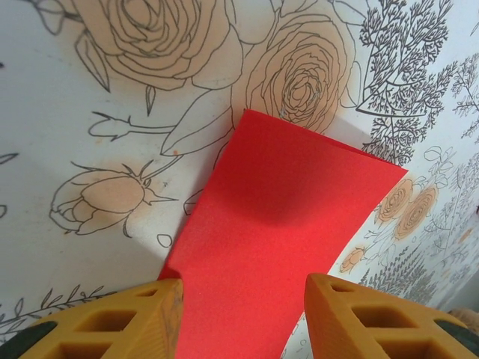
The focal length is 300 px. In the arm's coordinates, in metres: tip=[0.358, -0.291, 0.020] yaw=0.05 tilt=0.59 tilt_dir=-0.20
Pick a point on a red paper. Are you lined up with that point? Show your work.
Red paper: pixel (290, 192)
Going straight down, the gripper lands at: (227, 270)
Gap right in the image ≈ 0.023 m
Gap up in the image ≈ 0.024 m
Image right, in the arm's axes = (cos(yaw), sin(yaw)) = (cos(0.05), sin(0.05)) = (0.999, 0.050)
Image up, in the arm's axes = (-sin(yaw), cos(yaw)) = (-0.050, 0.999)
Move = gap right × image right + gap up × image up = 0.023 × (0.999, 0.050) + 0.024 × (-0.050, 0.999) = (0.022, 0.025) m
Target = tip + move = (0.358, -0.291) + (0.022, 0.025) = (0.380, -0.266) m
Distance to move = √(0.022² + 0.025²) = 0.033 m
Lined up (within 0.02 m)? 0.033 ≥ 0.02, so no
